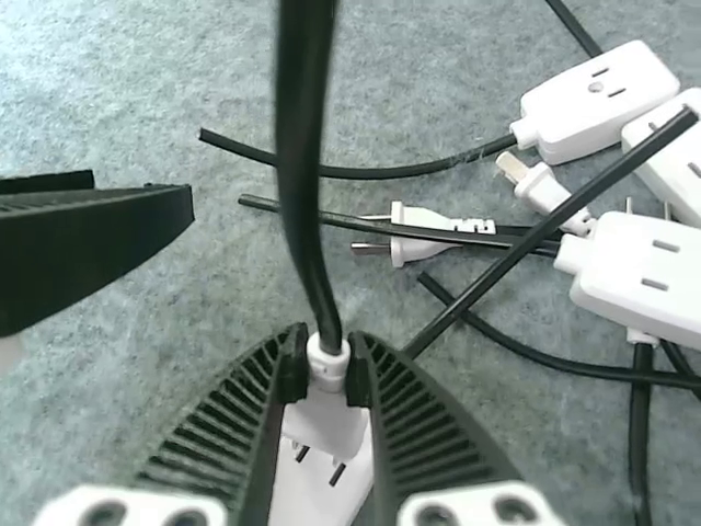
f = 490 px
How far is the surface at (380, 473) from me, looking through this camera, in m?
0.085 meters

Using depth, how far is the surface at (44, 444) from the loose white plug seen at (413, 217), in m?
0.159 meters

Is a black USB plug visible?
nope

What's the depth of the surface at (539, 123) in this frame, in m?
0.191 meters

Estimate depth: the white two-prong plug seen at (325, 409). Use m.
0.126 meters

